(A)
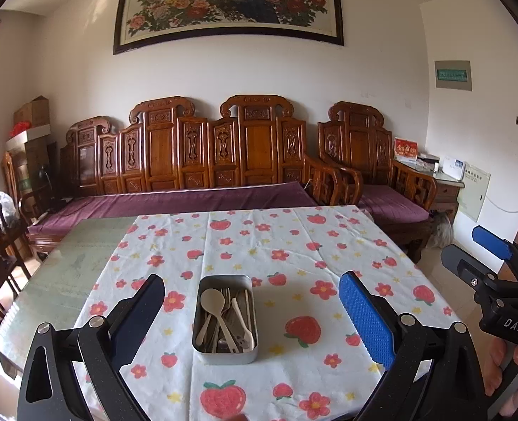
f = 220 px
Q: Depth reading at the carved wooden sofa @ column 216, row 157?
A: 148.1 cm or so.
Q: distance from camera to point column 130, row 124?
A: The camera is 134.6 cm from point column 130, row 124.
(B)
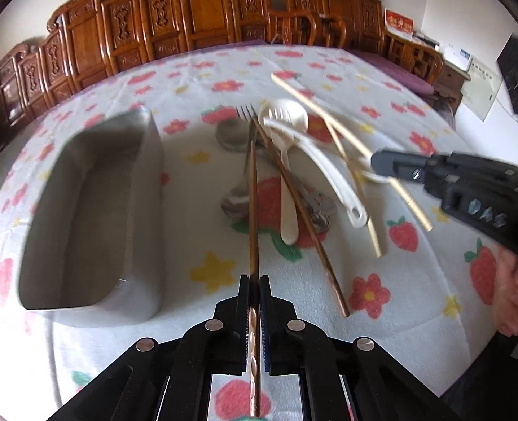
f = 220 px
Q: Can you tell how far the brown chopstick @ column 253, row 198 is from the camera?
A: It's 17.1 cm away.
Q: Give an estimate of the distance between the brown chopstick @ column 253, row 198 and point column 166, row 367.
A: Close to 13.3 cm.
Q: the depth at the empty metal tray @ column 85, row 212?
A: The camera is 18.5 cm from the empty metal tray @ column 85, row 212.
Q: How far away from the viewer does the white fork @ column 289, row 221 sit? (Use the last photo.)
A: The camera is 17.0 cm from the white fork @ column 289, row 221.
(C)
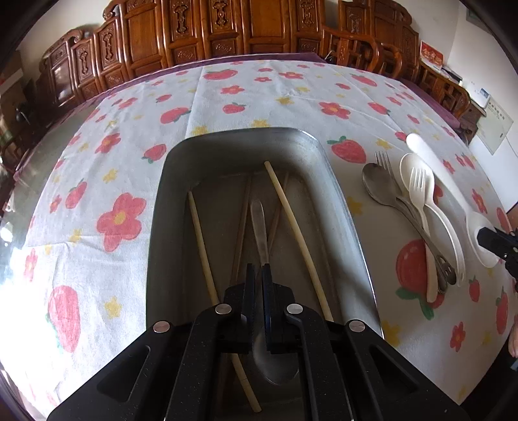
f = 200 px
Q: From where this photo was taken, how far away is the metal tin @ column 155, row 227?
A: Roughly 11.1 cm from the viewpoint.
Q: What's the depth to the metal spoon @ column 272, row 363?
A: I'd say 10.1 cm.
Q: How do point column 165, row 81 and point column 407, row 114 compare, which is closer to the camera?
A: The closer one is point column 407, row 114.
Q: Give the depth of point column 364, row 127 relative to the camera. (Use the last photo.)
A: 25.3 cm.
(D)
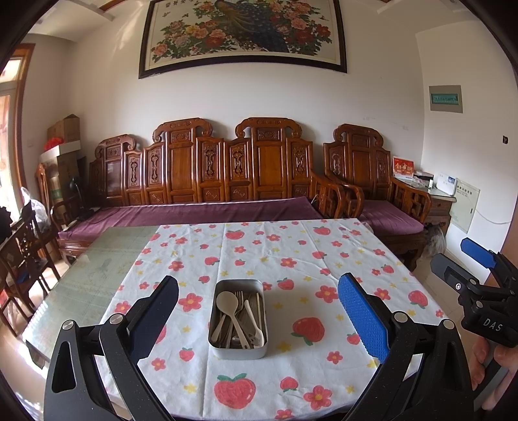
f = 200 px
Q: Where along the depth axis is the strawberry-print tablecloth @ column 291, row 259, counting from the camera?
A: It's about 67.8 cm away.
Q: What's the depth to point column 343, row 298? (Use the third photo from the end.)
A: That's 14.0 cm.
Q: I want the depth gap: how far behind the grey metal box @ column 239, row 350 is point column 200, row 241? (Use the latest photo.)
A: It's 45.9 cm farther away.
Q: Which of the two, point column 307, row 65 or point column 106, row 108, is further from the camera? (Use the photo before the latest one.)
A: Point column 307, row 65.
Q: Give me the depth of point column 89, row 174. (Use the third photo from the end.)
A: Maybe 21.9 cm.
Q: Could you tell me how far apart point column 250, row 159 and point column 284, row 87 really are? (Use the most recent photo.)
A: About 67.0 cm, straight-line.
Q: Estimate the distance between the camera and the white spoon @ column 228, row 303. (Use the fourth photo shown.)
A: Maybe 46.8 cm.
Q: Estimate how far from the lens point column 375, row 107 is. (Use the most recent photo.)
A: About 139.0 cm.
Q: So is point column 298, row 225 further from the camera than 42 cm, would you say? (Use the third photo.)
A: Nope.
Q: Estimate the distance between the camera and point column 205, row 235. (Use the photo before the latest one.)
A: 16.5 cm or so.
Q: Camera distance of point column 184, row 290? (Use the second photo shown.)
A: 14.5 cm or so.
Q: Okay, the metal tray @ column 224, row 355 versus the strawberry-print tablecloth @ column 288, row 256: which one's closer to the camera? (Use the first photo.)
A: That's the metal tray.
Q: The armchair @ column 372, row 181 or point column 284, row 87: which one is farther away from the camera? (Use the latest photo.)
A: That's the armchair @ column 372, row 181.
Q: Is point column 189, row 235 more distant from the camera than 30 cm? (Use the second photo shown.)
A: Nope.
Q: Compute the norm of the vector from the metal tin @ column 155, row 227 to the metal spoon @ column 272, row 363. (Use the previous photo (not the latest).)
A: approx 11.2 cm
